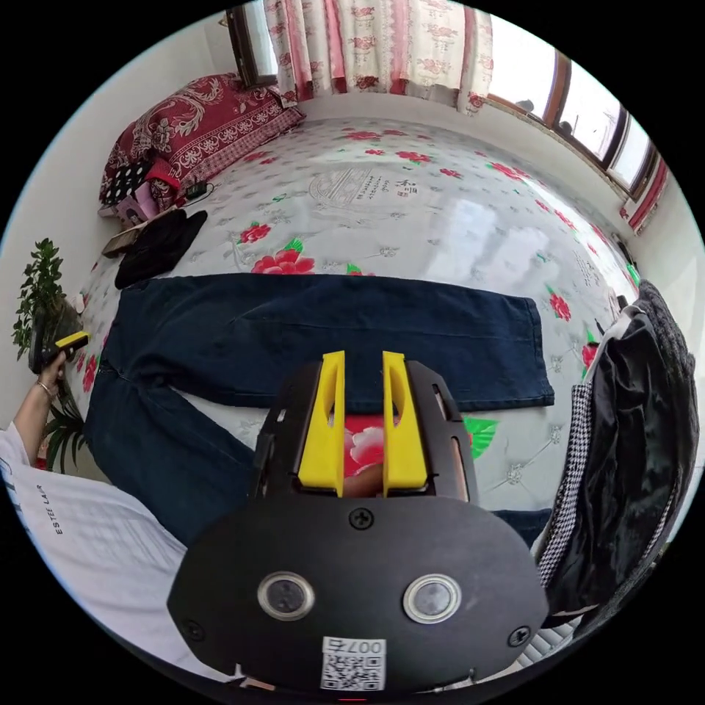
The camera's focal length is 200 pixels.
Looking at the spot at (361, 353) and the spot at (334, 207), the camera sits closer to the spot at (361, 353).
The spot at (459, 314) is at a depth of 15 inches.
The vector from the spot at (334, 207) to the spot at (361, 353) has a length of 19 inches.
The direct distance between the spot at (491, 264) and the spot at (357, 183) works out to 21 inches.
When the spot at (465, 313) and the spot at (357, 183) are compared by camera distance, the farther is the spot at (357, 183).
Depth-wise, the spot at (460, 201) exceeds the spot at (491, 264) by 4 inches.
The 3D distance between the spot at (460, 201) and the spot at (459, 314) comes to 21 inches.
